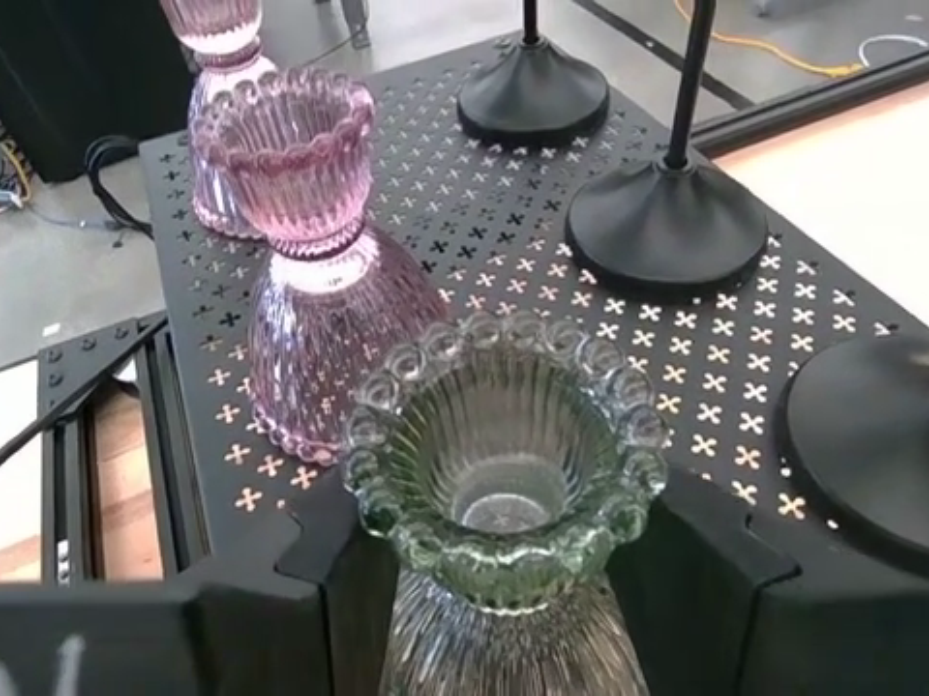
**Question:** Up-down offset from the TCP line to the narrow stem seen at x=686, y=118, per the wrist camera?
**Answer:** In the eye-in-hand camera, the up/down gap between the gripper's aim and the narrow stem seen at x=686, y=118 is 5.8 centimeters up.

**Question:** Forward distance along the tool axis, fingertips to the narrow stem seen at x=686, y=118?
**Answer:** Along the tool axis, the narrow stem seen at x=686, y=118 sits beyond the tool tip by 11.1 centimeters.

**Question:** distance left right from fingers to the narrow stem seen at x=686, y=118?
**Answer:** Seen from the wrist camera, the narrow stem seen at x=686, y=118 is offset from the fingertips by 6.4 centimeters right.

